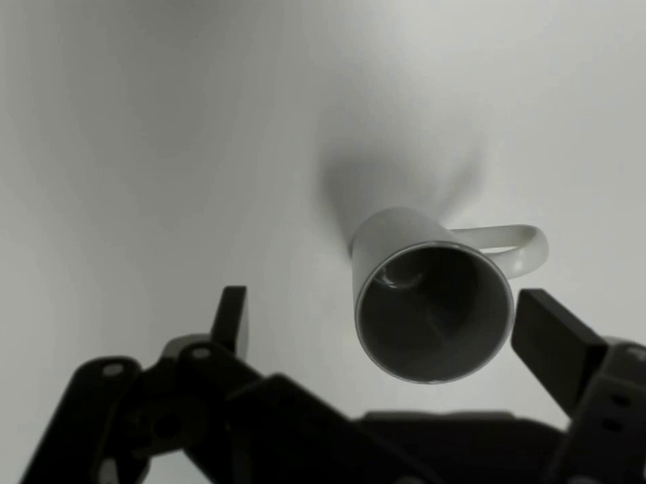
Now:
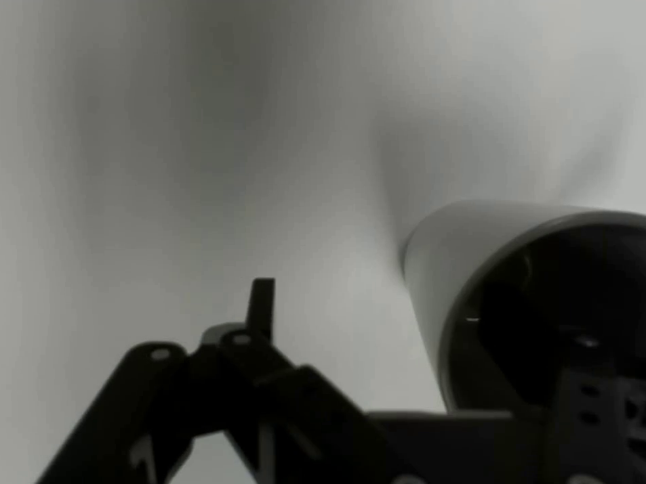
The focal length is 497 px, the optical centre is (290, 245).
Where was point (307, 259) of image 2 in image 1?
[288, 255]
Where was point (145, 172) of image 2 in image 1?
[170, 211]
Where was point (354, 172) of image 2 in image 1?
[311, 194]
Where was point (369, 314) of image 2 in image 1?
[334, 286]
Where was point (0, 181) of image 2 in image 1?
[71, 229]
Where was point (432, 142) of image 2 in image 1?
[360, 168]
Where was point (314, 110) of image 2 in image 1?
[279, 156]
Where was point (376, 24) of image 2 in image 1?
[312, 95]
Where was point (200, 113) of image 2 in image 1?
[202, 168]
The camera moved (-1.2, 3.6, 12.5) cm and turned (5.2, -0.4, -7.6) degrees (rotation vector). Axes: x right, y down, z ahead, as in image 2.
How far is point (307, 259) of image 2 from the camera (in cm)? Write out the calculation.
In image 1: (288, 255)
Lens distortion: small
With the camera's turn undone = (288, 255) rotated by (-5.2, 0.4, 7.6) degrees = (287, 300)
Parallax in y = 300 - 259 = 41 px
Pixels from centre = 300 - 245 = 55 px
Depth = (focal length × move down - pixels from centre × move ahead) / parallax = (497 × 3.6 - 55 × 12.5) / 41 = (1789.2 - 687.5) / 41 = 1101.7 / 41 = 26.9 cm
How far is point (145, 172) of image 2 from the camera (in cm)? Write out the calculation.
In image 1: (170, 211)
Lens distortion: small
With the camera's turn undone = (170, 211) rotated by (-5.2, 0.4, 7.6) degrees = (177, 241)
Parallax in y = 241 - 172 = 69 px
Pixels from centre = 241 - 245 = -4 px
Depth = (focal length × move down - pixels from centre × move ahead) / parallax = (497 × 3.6 - (-4) × 12.5) / 69 = (1789.2 - (-50)) / 69 = 1839.2 / 69 = 26.7 cm
